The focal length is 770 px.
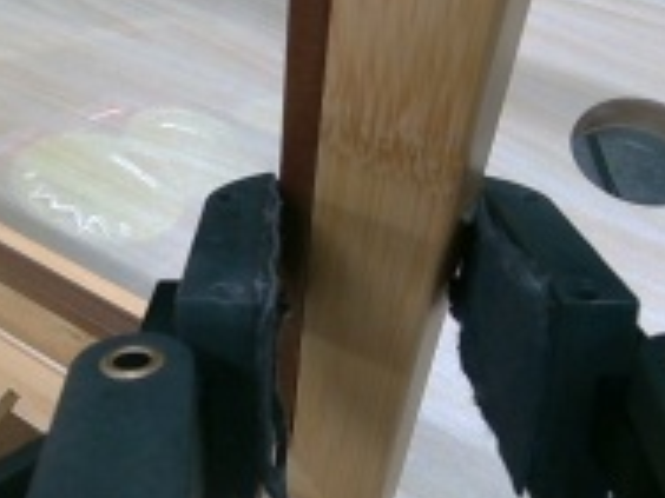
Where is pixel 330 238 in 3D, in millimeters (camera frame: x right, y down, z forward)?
(0, -1, 93)

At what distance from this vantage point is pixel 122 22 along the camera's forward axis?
331 millimetres

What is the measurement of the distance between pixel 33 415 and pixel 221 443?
103mm

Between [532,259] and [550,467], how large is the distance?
21mm

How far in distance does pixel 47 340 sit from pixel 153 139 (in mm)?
145

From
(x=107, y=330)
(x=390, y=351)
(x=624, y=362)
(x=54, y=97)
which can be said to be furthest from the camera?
(x=54, y=97)

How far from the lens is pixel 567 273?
0.08 m

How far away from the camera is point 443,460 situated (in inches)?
9.02

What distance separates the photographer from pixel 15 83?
31.6 centimetres

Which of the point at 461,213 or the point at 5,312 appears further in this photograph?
the point at 5,312

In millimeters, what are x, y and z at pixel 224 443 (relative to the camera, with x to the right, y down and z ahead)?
(-11, 19, 76)

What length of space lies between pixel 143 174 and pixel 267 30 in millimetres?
88

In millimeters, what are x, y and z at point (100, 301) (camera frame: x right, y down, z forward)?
(-47, 11, 156)

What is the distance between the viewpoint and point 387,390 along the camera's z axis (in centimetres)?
10.7

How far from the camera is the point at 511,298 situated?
8.3cm

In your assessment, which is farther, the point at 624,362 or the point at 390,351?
the point at 390,351

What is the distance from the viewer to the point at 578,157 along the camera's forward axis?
0.29 meters

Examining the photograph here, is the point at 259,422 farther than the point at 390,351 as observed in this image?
No

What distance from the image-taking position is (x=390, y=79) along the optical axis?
0.07 metres

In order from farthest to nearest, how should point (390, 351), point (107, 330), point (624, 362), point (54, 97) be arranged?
point (54, 97) → point (107, 330) → point (390, 351) → point (624, 362)

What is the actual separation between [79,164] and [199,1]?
0.10m

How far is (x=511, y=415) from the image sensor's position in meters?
0.08

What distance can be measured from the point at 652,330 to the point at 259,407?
7.96 inches
